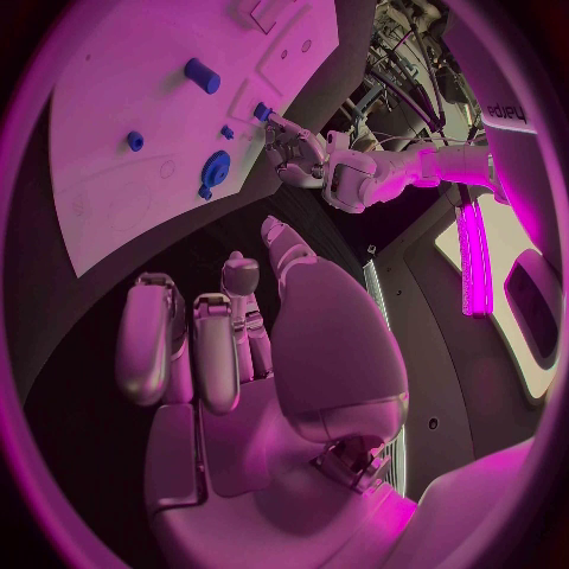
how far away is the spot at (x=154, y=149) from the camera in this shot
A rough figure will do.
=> I'd estimate 0.12m.
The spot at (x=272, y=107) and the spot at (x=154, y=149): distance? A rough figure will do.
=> The distance is about 0.22m.
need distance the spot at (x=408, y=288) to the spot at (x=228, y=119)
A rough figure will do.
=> About 2.19m.
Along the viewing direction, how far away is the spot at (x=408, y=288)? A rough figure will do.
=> About 1.59m.
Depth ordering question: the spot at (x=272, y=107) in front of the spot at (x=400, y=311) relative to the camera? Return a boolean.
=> true
